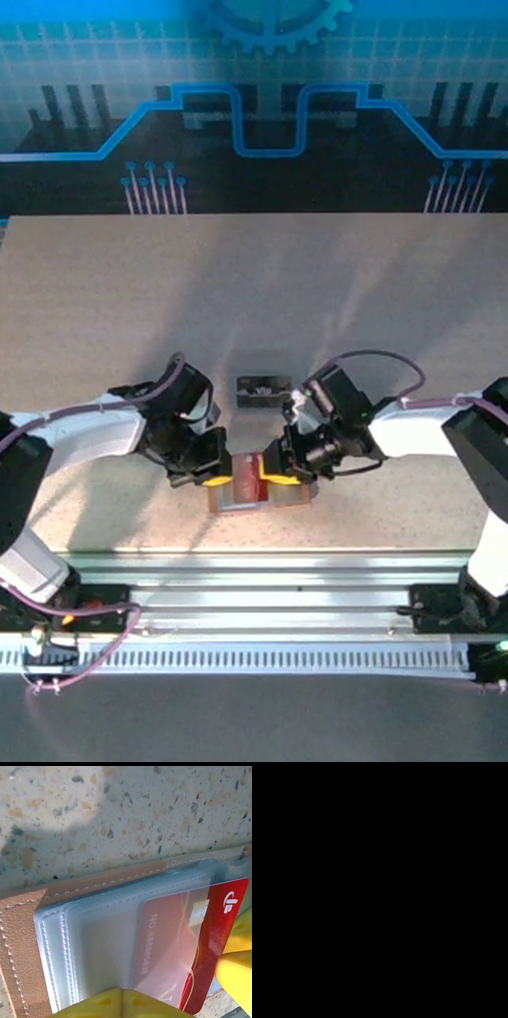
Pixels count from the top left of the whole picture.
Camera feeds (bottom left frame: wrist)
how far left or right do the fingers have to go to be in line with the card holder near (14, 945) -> 0.031 meters left
